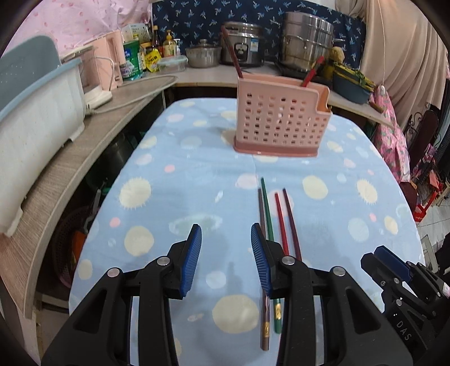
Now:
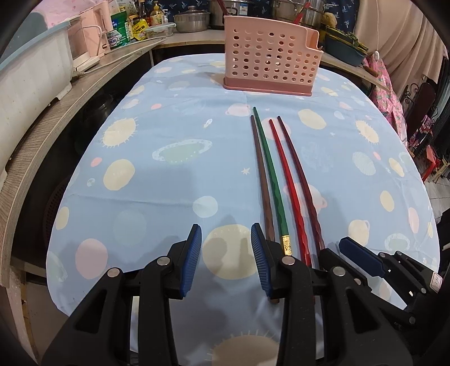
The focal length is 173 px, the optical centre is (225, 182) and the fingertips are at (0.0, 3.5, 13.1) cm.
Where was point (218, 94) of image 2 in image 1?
[228, 160]
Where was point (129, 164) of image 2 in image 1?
[147, 233]
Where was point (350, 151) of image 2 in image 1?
[347, 218]
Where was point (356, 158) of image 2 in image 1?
[351, 226]
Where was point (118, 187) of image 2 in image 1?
[139, 253]
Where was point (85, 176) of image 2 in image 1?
[105, 235]
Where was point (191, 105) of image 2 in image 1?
[203, 174]
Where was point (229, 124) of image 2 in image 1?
[238, 198]
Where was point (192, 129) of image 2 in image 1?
[204, 202]
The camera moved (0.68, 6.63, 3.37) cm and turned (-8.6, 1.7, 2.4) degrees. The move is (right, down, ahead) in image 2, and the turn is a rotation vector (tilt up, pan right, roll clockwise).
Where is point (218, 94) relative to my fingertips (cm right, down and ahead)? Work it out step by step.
In image 1: (228, 160)
Lens distortion: too large to triangulate
Depth by eye ≈ 28.4 cm
Right of the camera ≈ -1.4 cm
Down from the camera ≈ -15.8 cm
From the fingertips = (right, down, depth) - fingertips = (-1.4, -15.8, 28.4) - (0.0, 3.5, 13.1) = (-1.4, -19.3, 15.3) cm
Between the fingers? no
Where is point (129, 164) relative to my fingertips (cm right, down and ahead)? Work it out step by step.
In image 1: (147, 233)
Lens distortion: too large to triangulate
Depth by eye ≈ 19.8 cm
Right of the camera ≈ -12.5 cm
Down from the camera ≈ -2.3 cm
From the fingertips = (right, down, depth) - fingertips = (-12.5, -2.3, 19.8) - (0.0, 3.5, 13.1) = (-12.5, -5.8, 6.7) cm
Between the fingers? no
